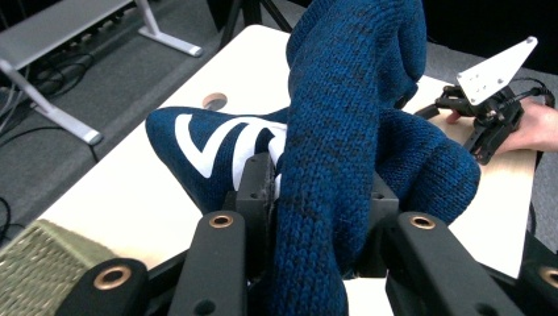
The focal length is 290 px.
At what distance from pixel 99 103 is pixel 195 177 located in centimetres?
168.6

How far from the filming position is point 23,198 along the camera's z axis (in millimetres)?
1232

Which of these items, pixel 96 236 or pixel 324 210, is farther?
pixel 96 236

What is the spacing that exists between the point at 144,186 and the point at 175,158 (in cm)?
32.3

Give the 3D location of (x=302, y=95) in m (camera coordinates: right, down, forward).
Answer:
(0.006, -0.017, 0.080)

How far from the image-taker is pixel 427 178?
9.4cm

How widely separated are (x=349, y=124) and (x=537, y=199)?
145.9 cm

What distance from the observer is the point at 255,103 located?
1.731 ft

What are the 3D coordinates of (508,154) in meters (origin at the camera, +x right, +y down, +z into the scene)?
(0.357, -0.005, 0.440)

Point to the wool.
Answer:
[341, 152]

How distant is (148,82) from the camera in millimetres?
1598

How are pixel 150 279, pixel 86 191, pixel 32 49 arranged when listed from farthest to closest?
1. pixel 32 49
2. pixel 86 191
3. pixel 150 279

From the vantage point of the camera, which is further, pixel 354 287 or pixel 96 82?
pixel 96 82

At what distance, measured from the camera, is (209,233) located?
67mm

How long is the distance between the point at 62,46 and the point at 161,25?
0.61m

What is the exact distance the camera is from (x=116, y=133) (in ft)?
4.60

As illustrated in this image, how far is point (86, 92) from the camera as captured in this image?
157.4 cm

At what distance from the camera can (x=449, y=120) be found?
1.551 ft
